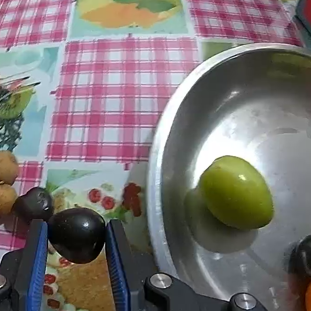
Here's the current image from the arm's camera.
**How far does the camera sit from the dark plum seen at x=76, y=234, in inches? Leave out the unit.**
4.4

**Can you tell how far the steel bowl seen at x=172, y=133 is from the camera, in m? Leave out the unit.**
0.180

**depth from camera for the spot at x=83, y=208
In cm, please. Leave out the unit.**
12.2

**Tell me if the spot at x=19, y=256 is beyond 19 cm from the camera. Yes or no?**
no

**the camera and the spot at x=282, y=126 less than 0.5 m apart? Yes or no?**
yes

